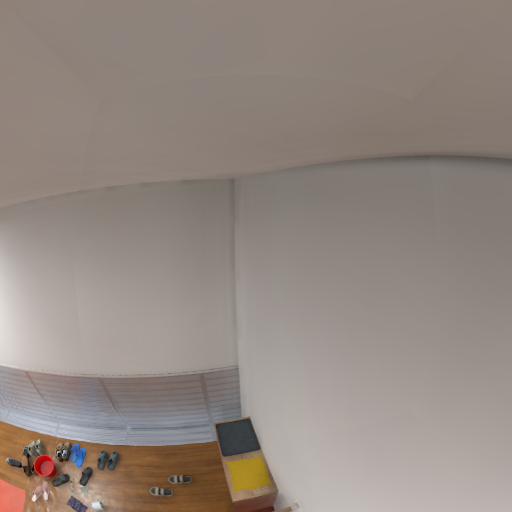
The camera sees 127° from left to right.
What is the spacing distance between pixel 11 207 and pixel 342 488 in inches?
96.30

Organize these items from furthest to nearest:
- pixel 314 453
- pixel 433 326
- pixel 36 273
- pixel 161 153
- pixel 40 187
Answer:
pixel 36 273 > pixel 314 453 > pixel 40 187 > pixel 161 153 > pixel 433 326

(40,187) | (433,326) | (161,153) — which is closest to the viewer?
(433,326)

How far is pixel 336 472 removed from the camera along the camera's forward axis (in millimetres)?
436

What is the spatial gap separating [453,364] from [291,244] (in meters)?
0.558

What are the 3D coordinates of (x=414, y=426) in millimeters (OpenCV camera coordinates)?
(264, 284, 244)

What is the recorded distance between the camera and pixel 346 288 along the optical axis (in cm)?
45.4

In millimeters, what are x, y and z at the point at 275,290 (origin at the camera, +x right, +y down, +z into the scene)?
(75, 133, 879)

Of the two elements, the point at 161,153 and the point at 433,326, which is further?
the point at 161,153

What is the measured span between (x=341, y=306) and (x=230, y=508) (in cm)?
222.8

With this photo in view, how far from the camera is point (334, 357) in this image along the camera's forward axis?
0.499m

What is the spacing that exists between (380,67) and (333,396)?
0.634 meters

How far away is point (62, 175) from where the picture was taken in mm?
385

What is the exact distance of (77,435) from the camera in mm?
1497

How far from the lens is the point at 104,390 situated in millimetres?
1637

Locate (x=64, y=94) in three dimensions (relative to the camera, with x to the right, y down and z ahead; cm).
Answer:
(-11.1, -9.3, 7.7)

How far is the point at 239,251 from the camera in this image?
1484 mm

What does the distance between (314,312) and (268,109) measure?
1.739 feet

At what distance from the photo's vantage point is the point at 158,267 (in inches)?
59.58

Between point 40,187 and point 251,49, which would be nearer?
point 251,49

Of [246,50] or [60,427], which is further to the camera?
[60,427]

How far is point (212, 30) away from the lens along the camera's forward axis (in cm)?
5.7

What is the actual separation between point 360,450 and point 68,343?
217.5 cm
